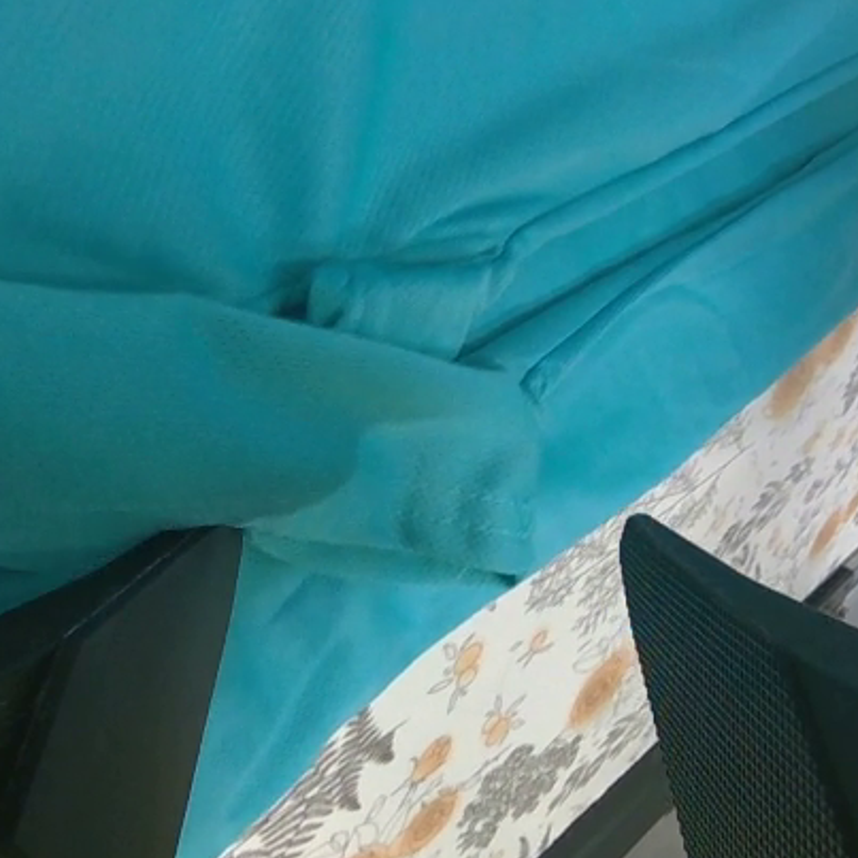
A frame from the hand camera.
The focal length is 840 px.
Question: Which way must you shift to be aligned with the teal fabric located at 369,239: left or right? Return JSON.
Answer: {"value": "left"}

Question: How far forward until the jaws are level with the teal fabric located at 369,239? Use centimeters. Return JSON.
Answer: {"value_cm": 4.9}

